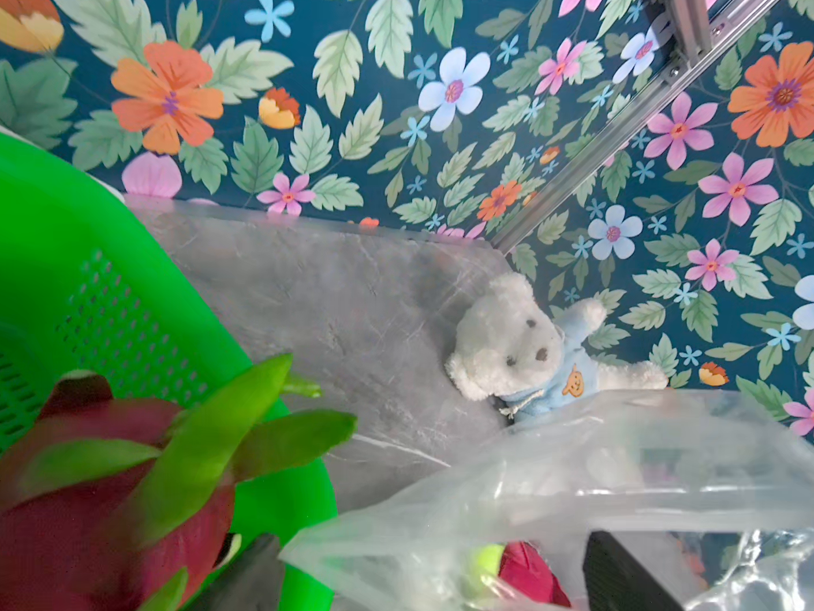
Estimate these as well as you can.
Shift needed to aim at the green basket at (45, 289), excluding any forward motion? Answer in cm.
left by 21.3; up by 1.3
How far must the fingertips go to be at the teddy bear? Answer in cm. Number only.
34.4
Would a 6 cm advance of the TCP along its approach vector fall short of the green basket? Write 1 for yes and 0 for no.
1
